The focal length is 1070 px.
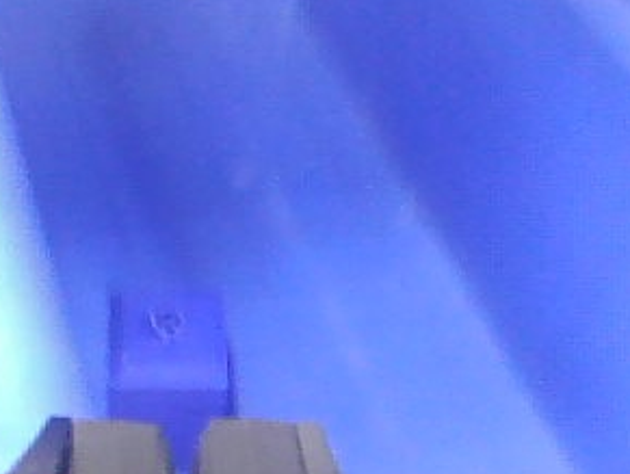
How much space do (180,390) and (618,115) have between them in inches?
7.18

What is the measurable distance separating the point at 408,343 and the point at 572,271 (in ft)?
0.29

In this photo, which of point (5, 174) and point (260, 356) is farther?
point (5, 174)

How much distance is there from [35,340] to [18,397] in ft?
0.10

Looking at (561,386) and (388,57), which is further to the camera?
(388,57)

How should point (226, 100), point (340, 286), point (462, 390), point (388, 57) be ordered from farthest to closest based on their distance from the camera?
point (226, 100) > point (388, 57) > point (340, 286) > point (462, 390)

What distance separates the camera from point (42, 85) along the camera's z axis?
58.9 cm

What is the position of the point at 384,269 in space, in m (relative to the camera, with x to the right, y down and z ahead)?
(0.033, 0.016, 0.525)

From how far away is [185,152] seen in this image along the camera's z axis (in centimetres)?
56.9

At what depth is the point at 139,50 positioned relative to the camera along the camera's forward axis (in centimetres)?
62.0

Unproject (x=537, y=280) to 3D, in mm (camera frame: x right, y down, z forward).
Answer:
(91, 18, 463)

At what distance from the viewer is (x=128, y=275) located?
0.50m

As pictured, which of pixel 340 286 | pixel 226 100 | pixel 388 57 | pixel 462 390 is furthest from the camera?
pixel 226 100

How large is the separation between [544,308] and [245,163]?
18.2cm

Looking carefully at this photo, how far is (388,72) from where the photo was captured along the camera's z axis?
556mm

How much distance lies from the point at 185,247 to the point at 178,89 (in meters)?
0.12

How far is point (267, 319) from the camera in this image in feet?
1.63

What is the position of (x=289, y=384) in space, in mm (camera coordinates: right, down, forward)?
(-11, 65, 471)

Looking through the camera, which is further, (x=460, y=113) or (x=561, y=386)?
(x=460, y=113)

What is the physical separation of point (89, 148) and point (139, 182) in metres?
0.04

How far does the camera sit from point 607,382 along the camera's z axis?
0.43 m

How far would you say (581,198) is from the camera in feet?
1.40

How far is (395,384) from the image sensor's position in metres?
0.48
